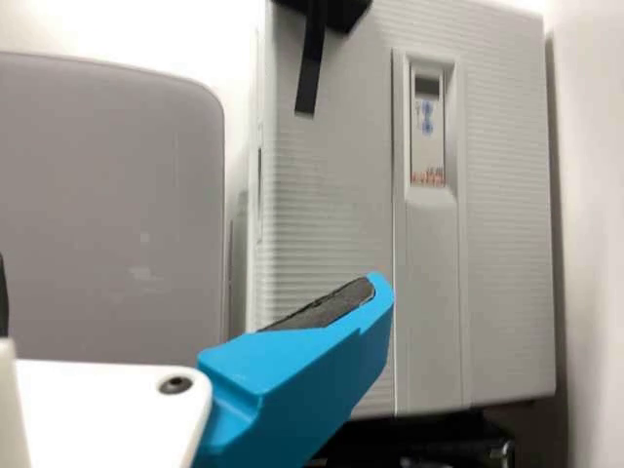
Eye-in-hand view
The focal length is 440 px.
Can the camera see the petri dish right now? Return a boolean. False
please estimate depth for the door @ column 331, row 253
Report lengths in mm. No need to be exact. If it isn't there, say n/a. Roughly 366 mm
